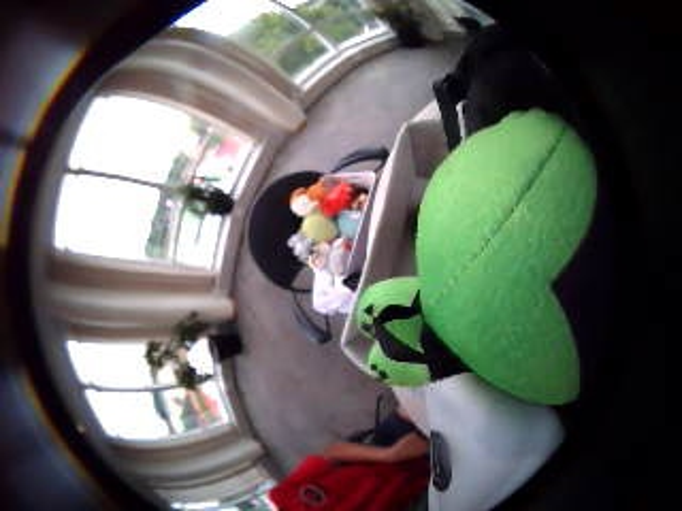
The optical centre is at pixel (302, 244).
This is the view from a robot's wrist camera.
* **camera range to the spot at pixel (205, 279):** 5.5 feet
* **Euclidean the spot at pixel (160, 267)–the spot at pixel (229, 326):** 3.2 feet
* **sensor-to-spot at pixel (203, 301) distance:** 4.9 feet
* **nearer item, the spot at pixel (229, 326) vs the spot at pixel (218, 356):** The spot at pixel (218, 356)
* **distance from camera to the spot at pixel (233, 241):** 5.5 feet
